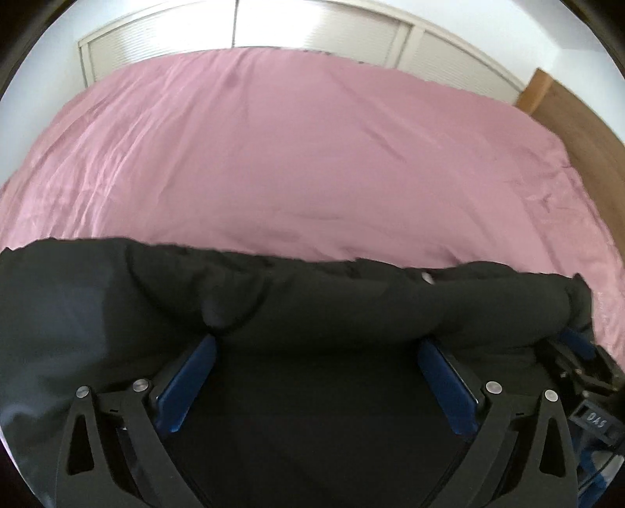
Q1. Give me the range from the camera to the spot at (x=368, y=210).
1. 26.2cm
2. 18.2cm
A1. 1

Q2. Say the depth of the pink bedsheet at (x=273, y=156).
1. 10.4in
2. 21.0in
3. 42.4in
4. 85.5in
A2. 1

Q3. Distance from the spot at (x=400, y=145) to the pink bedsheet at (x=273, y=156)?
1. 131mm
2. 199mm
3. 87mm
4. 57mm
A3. 2

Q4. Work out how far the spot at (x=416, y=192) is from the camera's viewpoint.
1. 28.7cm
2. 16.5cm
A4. 1

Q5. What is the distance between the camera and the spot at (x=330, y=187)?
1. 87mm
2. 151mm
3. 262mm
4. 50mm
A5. 3

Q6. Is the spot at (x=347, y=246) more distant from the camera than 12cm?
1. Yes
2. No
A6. 1

